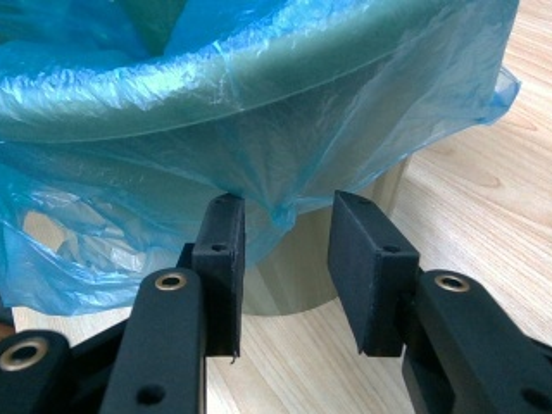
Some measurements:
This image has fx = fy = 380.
(1) The point at [475, 214] or the point at [368, 321], which one's closer?
Solution: The point at [368, 321].
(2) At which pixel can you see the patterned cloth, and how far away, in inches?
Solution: Patterned cloth not found.
(3) depth of the round green bin at [249, 81]
Solution: 3.2 in.
(4) How do the point at [204, 149] and the point at [278, 92] compare, which is closer to the camera?
Solution: The point at [278, 92].
